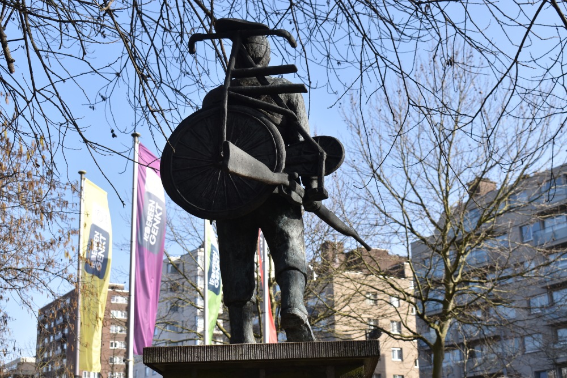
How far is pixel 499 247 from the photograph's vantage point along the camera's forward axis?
1909cm

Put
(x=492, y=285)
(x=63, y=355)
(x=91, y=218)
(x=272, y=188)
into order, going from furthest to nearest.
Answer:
(x=63, y=355) → (x=492, y=285) → (x=91, y=218) → (x=272, y=188)

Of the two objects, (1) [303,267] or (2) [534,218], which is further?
(2) [534,218]

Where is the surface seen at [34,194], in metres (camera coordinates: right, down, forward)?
(-4.42, 0.09, 12.15)

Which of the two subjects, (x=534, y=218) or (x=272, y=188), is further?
(x=534, y=218)

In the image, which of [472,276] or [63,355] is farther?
[63,355]

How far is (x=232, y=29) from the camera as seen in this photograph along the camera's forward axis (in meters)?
4.80

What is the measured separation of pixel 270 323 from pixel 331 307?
10.4 ft

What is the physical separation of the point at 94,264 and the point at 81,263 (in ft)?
0.94

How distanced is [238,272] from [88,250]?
9.23 m

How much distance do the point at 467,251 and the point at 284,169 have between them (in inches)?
532

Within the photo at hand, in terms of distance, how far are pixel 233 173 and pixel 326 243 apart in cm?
1743

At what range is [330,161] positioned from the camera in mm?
4605

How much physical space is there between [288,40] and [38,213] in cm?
820

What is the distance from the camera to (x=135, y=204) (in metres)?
13.4

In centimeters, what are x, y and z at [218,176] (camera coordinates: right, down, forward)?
(-40, -8, 423)

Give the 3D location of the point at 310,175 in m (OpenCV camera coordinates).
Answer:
(0.18, -0.09, 4.51)

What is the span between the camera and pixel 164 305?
1247 inches

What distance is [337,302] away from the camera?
20.7 metres

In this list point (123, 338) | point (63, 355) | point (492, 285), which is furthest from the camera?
point (123, 338)

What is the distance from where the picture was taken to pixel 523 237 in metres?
22.0

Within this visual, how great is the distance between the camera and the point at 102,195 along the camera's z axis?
14.4m

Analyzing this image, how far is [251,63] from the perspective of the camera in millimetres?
4809
